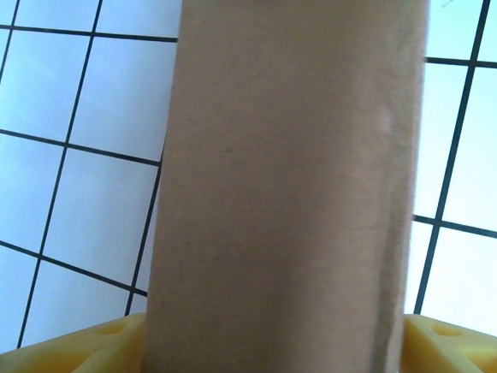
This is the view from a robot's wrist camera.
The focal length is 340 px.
Figure out the three-component gripper-frame offset to the cardboard @ (280, 257). Roughly is fine. Don't use digits. right by zero centimetres / up by three centimetres / back by one centimetre
